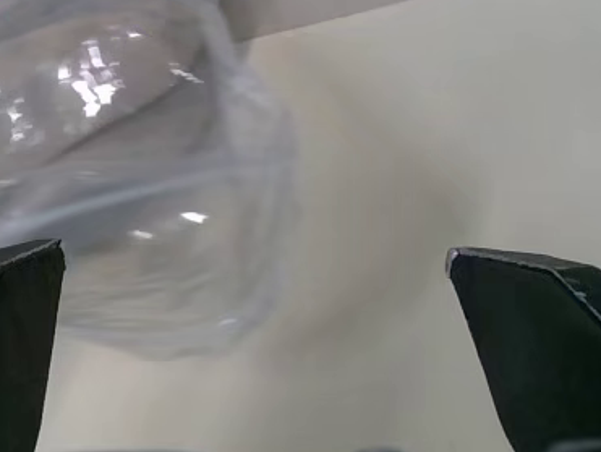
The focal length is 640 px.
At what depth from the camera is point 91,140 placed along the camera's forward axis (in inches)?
11.49

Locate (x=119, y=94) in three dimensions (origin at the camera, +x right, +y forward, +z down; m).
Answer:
(-0.085, 0.297, -0.063)

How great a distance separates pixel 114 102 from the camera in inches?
11.62

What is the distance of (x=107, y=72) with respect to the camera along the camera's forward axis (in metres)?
0.30

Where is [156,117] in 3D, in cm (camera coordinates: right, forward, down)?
(-6.8, 30.0, -5.2)

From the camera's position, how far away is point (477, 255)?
10.1cm

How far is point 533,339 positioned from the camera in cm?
8.5

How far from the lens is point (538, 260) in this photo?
3.47 inches

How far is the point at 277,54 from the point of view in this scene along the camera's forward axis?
0.33 m

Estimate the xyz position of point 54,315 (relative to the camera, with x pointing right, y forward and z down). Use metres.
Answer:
(-0.038, 0.096, 0.014)

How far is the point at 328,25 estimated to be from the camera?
32.2 cm

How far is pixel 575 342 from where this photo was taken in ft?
0.25
